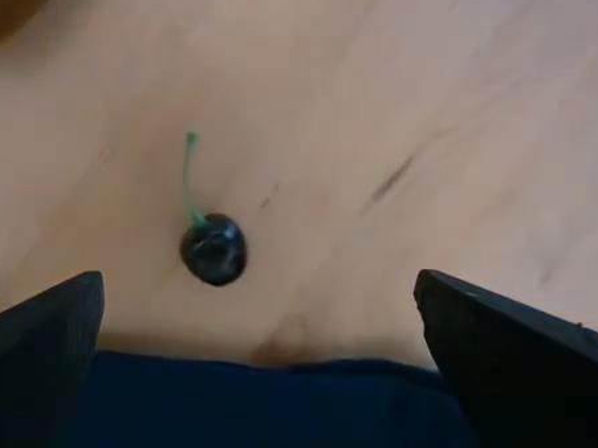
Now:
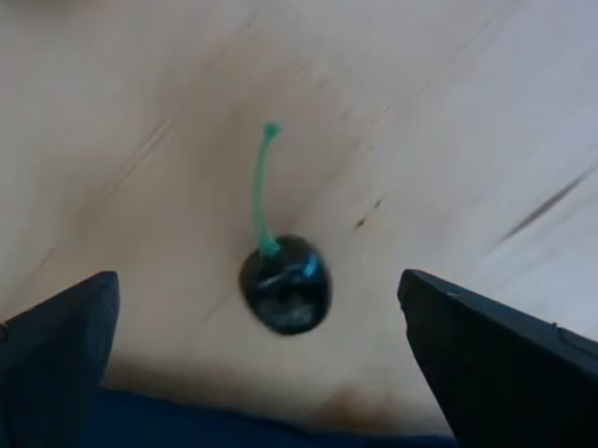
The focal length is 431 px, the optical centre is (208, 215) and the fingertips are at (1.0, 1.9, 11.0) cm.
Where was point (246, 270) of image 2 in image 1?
[184, 243]
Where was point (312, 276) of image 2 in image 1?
[231, 238]
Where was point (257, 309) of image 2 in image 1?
[195, 269]
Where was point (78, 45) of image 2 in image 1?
[47, 88]
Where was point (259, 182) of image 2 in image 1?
[186, 175]
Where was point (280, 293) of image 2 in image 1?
[209, 252]
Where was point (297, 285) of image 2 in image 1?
[220, 244]
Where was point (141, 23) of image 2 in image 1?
[93, 68]
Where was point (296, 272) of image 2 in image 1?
[218, 235]
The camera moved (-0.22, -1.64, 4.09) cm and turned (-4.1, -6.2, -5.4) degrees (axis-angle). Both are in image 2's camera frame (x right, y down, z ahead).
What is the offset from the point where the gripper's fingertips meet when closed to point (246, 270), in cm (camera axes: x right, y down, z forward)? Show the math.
Match in image 1: (184, 243)
Lens distortion: small
With the camera's turn undone = (184, 243) rotated by (4.1, 6.2, 5.4) degrees = (230, 212)
Parallax in y = 212 − 270 = -58 px
Pixels from centre = 212 − 215 = -3 px
Depth = (focal length × move down − pixels from centre × move ahead) ÷ parallax = (431 × (-1.64) − (-3) × 4.09) ÷ (-58) = (-706.84 − (-12.27)) ÷ (-58) = -694.57 ÷ (-58) = 12.0 cm
Right of the camera = (x − centre x) × depth ÷ focal length = (246 − 208) × 12.0 ÷ 431 = 1.1 cm
Down from the camera = (y − centre y) × depth ÷ focal length = (270 − 215) × 12.0 ÷ 431 = 1.5 cm
From the fingertips = (right, down, depth) − fingertips = (1.1, 1.5, 12.0) − (1.0, 1.9, 11.0) = (0.1, -0.4, 1.0) cm
Is that point where the fingertips would close? maybe
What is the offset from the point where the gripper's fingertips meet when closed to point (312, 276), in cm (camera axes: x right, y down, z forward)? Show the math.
Match in image 1: (231, 238)
Lens distortion: small
With the camera's turn undone = (231, 238) rotated by (4.1, 6.2, 5.4) degrees = (277, 212)
Parallax in y = 212 − 276 = -64 px
Pixels from centre = 212 − 215 = -3 px
Depth = (focal length × move down − pixels from centre × move ahead) ÷ parallax = (431 × (-1.64) − (-3) × 4.09) ÷ (-64) = (-706.84 − (-12.27)) ÷ (-64) = -694.57 ÷ (-64) = 10.9 cm
Right of the camera = (x − centre x) × depth ÷ focal length = (312 − 208) × 10.9 ÷ 431 = 2.6 cm
Down from the camera = (y − centre y) × depth ÷ focal length = (276 − 215) × 10.9 ÷ 431 = 1.5 cm
From the fingertips = (right, down, depth) − fingertips = (2.6, 1.5, 10.9) − (1.0, 1.9, 11.0) = (1.6, -0.4, -0.1) cm
Is that point where the fingertips would close? yes
